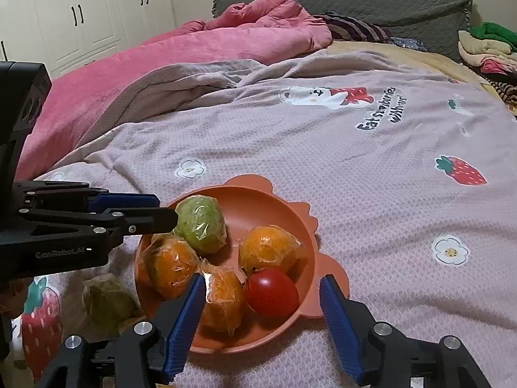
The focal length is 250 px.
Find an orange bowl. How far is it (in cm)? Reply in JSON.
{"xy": [248, 201], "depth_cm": 22.0}
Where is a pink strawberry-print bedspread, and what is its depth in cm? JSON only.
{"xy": [427, 190], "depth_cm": 20.9}
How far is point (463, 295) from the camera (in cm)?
12.6
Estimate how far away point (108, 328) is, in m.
0.141
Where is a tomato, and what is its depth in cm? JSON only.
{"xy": [272, 295], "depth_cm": 13.4}
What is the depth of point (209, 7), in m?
1.812
